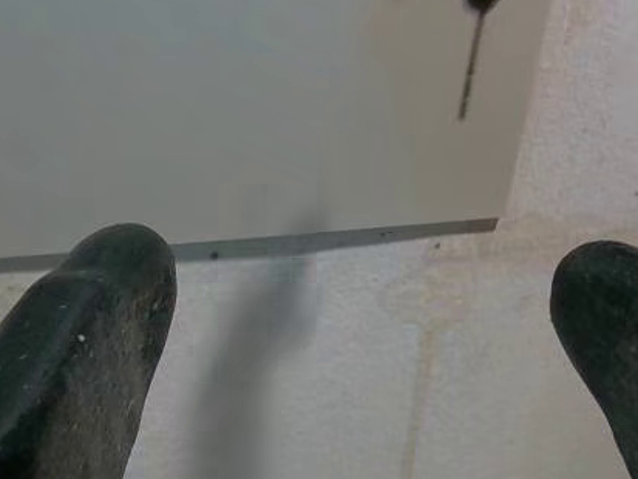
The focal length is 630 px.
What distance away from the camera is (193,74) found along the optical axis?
0.239 m

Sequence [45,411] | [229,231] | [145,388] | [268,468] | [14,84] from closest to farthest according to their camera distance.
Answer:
[45,411]
[145,388]
[14,84]
[229,231]
[268,468]

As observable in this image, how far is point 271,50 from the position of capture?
245 millimetres

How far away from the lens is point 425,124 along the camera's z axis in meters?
0.287

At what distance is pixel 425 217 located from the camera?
31.5 cm

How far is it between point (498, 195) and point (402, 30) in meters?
0.109

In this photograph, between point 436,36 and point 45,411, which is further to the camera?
point 436,36

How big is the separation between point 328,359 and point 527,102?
0.165 meters

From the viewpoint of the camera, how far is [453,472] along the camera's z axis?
0.421 metres

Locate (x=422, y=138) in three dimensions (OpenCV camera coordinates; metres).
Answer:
(0.048, -0.047, 0.290)

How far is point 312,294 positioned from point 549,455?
0.253 meters

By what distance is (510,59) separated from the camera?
287 mm

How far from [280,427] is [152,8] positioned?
225 mm

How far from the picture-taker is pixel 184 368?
304 mm

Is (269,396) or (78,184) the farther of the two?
(269,396)

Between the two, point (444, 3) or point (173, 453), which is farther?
point (173, 453)

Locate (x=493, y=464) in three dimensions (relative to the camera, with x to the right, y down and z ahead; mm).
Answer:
(119, 153, 433)

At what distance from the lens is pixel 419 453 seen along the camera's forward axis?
399mm

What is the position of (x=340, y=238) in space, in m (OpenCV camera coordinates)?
(0.010, 0.000, 0.302)

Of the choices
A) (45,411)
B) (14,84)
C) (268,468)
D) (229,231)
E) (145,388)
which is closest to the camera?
(45,411)

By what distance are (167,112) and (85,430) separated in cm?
19.1

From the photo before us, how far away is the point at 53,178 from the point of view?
23.9cm

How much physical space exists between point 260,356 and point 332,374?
4.6 centimetres
